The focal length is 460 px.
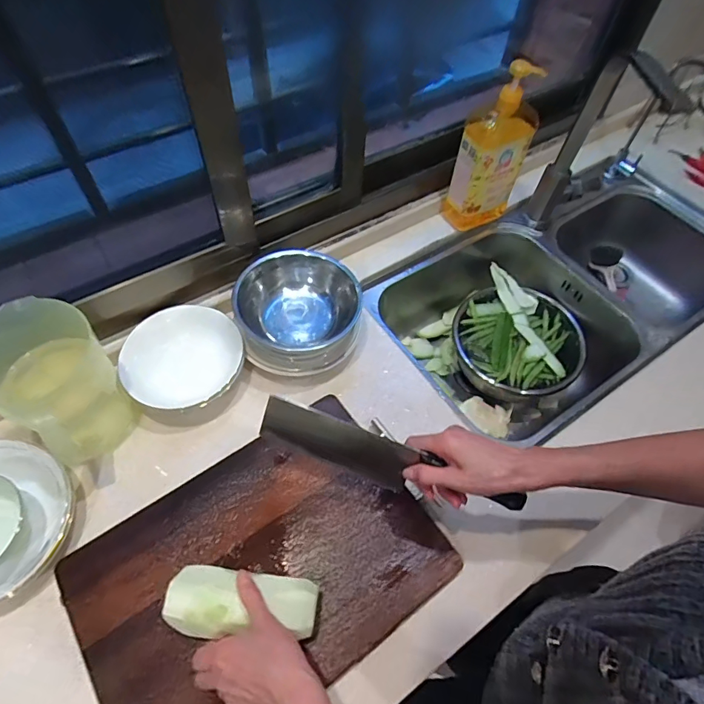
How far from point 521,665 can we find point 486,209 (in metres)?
0.747

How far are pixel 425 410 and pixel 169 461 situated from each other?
37.8cm

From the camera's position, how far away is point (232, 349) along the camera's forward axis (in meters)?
0.697

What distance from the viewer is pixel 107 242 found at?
0.839 meters

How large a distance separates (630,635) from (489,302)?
768mm

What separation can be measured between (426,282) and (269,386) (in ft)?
1.602

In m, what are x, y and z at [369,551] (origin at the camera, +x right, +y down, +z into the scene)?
(0.021, 0.246, 0.563)

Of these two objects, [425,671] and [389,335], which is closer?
[425,671]

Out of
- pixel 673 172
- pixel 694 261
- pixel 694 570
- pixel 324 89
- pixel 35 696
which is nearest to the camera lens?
pixel 694 570

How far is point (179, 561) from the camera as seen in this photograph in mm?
542

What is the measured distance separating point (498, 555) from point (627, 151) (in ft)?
3.183

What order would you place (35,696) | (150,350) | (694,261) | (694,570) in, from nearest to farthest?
(694,570) < (35,696) < (150,350) < (694,261)

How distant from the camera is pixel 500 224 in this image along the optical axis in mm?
953

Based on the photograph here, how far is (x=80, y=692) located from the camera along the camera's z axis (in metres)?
0.501

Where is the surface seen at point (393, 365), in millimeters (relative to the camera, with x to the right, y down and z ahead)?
(67, 21, 737)

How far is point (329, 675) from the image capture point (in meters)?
0.490

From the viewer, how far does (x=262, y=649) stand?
409mm

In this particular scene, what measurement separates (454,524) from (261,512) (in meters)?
0.252

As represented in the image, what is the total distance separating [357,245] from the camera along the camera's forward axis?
33.77 inches

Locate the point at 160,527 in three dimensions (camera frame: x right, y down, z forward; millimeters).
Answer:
(-238, 218, 567)

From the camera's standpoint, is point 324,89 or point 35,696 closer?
point 35,696

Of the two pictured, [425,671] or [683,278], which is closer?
[425,671]

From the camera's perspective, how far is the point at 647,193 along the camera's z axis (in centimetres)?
104.9
